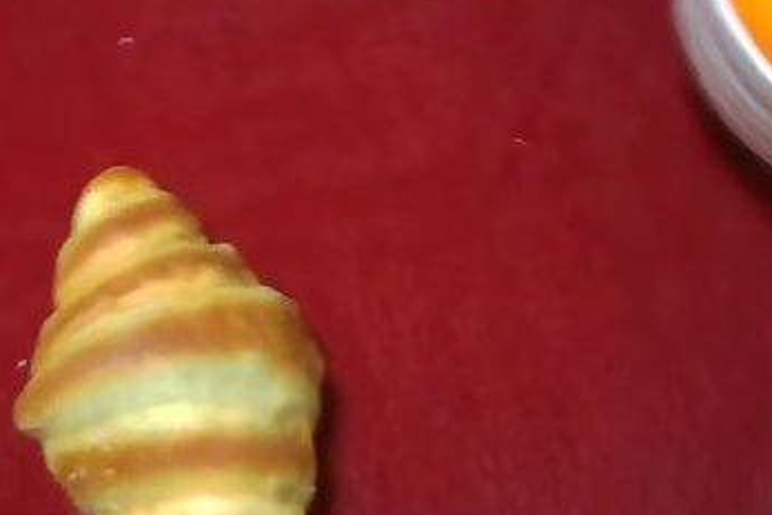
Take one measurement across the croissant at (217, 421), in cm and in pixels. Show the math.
Real size ≈ 8.1 cm
Endpoints: (84, 514), (319, 351)
Apparent size = √((319 - 84)² + (514 - 351)²) = 286 px
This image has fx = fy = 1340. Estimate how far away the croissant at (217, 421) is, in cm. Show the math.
Distance from the camera = focal length · real size / apparent size = 1340 · 8.1 / 286 = 38.0 cm
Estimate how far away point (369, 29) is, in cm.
46.4
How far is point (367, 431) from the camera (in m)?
0.410
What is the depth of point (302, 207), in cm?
43.7
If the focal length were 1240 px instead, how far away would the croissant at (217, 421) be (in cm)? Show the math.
Distance from the camera = focal length · real size / apparent size = 1240 · 8.1 / 286 = 35.1 cm
